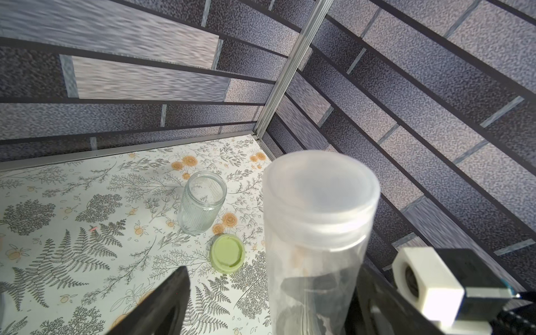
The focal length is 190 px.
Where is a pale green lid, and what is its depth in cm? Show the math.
Position in the image: (227, 251)
Endpoints: (210, 249), (244, 258)
Apparent span = sqrt((244 - 210)^2 + (258 - 249)^2) = 35 px
Real span: about 7.9 cm
Depth = focal length * real span / apparent span = 190 * 7.9 / 35 = 42.9 cm
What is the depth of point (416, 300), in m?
0.12
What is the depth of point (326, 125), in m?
0.66
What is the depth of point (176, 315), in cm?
8.3
